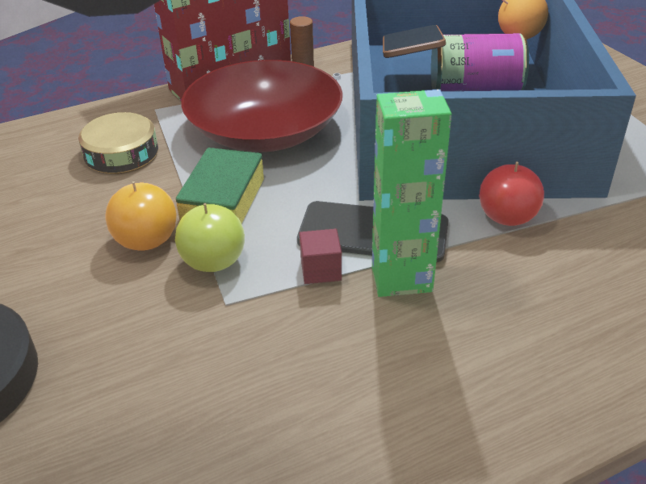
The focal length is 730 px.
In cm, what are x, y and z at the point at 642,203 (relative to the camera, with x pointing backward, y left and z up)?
(-76.2, -33.2, 4.0)

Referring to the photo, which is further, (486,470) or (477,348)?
(477,348)

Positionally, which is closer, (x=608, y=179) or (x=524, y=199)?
(x=524, y=199)

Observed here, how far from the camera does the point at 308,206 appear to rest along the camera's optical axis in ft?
2.474

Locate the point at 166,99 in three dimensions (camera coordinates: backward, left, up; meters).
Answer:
(-0.953, 0.204, 0.186)

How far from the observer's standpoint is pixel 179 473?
1.736 ft

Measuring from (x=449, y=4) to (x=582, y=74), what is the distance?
27.8cm

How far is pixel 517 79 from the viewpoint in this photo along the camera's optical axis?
89.0cm

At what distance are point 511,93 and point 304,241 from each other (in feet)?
0.799

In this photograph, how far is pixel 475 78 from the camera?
0.890m

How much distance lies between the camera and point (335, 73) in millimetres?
983

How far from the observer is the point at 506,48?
882 millimetres

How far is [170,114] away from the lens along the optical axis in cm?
92.0

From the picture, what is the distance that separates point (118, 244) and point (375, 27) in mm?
513

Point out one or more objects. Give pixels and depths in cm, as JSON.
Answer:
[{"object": "phone", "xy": [413, 41], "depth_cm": 84.4}, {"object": "bowl", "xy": [262, 104], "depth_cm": 92.1}, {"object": "can", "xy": [118, 143], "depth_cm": 80.9}, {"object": "cylinder", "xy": [302, 40], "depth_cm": 93.1}]

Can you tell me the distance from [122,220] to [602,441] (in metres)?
0.450

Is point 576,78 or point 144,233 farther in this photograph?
point 576,78

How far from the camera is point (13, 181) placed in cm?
81.7
